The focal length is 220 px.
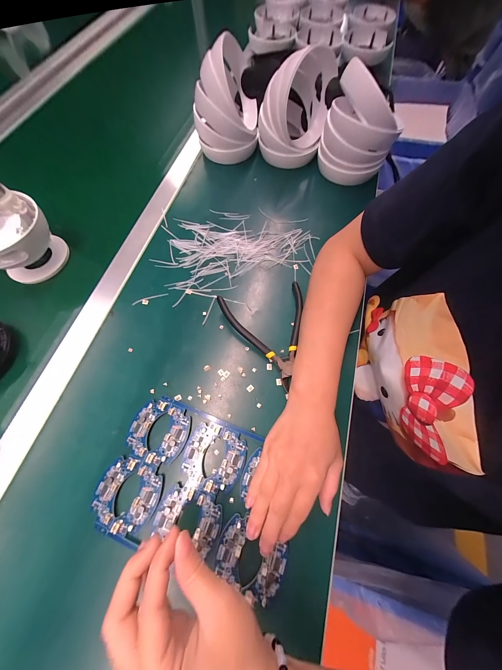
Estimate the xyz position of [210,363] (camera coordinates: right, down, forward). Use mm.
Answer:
(-52, 38, 290)

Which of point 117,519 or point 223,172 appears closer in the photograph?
point 117,519

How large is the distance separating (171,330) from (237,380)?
11.4 cm

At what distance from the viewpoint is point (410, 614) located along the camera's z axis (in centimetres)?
32.2

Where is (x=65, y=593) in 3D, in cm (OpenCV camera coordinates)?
(-18.0, 25.0, 21.7)

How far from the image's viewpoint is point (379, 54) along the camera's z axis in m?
0.605

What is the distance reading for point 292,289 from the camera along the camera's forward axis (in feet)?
1.066

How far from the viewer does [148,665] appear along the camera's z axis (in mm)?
120

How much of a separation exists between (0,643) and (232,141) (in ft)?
2.267

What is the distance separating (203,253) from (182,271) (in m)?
0.044

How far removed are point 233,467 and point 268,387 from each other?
0.312ft

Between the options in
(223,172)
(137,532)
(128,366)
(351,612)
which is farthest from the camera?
(223,172)

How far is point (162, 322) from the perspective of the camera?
0.315 metres

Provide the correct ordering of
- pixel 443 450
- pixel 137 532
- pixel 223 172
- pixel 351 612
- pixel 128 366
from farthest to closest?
pixel 223 172 → pixel 351 612 → pixel 128 366 → pixel 137 532 → pixel 443 450

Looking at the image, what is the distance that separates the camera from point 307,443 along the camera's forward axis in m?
0.211

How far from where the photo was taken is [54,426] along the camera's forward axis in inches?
10.22

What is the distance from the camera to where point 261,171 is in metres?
0.427

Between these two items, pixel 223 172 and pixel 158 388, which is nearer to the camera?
pixel 158 388

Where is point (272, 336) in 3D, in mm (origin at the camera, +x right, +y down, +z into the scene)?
(29, 2, 309)

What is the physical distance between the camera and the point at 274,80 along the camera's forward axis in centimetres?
38.0

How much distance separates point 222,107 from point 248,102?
12.0cm

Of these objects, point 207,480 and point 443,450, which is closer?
point 443,450

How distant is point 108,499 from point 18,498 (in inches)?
3.96
